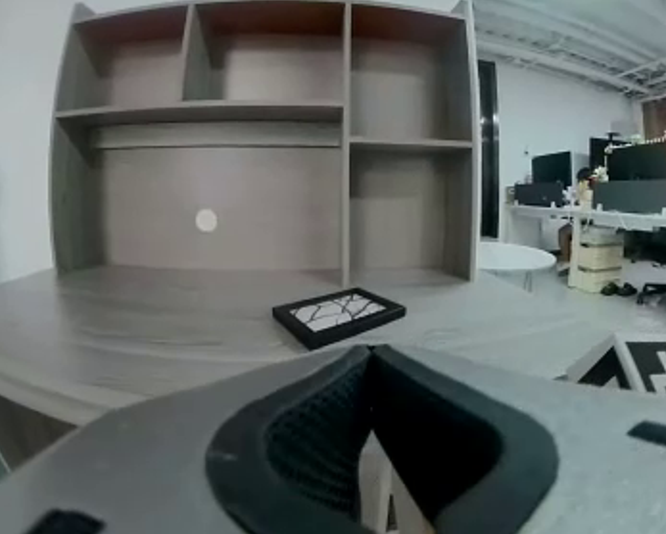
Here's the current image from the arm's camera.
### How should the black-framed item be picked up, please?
Gently, by the edge of its frame.

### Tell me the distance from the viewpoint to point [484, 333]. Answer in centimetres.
34.9 cm

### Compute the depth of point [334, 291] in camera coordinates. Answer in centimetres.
54.0 cm

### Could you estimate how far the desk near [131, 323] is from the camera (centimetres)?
37.8 cm

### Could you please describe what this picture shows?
A dark gripper points towards a greyish wooden desk with empty shelves above it and a black-framed item lying on top, with other desks and monitors in the background to the right.

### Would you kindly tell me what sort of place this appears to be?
An office or workspace.

